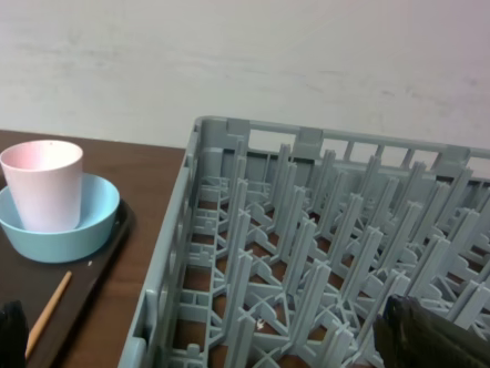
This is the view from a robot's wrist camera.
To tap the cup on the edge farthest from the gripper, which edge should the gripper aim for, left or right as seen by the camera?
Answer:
left
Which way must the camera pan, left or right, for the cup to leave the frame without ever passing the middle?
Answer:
right
